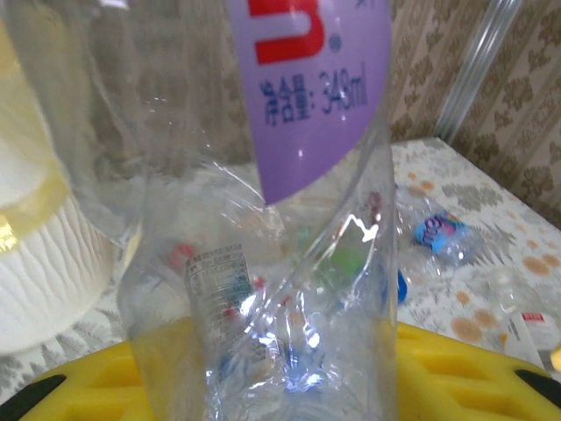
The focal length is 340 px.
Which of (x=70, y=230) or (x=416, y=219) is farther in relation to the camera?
(x=416, y=219)

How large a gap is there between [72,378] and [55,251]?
323mm

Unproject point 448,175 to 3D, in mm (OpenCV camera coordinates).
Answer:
(364, -78, 749)

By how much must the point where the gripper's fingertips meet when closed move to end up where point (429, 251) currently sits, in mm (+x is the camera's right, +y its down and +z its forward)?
(242, 33, 475)

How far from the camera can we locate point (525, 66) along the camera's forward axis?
71.2cm

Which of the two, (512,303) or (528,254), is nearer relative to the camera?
(512,303)

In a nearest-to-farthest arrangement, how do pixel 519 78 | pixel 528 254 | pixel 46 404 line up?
pixel 46 404 → pixel 528 254 → pixel 519 78

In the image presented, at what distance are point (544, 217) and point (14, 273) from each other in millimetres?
923

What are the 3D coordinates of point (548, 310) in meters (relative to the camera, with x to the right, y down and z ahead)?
(0.396, 0.148, 0.506)

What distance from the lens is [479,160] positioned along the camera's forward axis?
0.855 metres

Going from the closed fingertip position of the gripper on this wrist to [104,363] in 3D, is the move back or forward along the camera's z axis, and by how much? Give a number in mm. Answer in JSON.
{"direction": "back", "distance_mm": 24}

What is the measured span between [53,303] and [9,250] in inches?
4.20

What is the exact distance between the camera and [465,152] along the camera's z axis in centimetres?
88.6

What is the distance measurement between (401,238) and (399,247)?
0.082 feet

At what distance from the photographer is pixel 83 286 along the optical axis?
0.395m

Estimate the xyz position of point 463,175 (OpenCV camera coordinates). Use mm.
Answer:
(400, -78, 756)

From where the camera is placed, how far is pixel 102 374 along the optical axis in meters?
0.068

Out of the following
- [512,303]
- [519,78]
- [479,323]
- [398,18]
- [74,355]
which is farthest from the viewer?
[519,78]

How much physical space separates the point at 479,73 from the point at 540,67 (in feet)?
0.424

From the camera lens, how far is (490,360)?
0.066m

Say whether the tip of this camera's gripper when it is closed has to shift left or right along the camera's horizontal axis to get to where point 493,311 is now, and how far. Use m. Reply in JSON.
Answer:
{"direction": "right", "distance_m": 0.305}

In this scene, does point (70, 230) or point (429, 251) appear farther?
point (429, 251)

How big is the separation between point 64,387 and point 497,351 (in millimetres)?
524

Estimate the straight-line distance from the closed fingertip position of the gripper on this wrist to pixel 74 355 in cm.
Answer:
39.8

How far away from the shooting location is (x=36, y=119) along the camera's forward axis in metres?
0.258

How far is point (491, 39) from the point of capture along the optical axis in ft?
2.457

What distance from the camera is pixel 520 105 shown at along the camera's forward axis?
2.417 feet
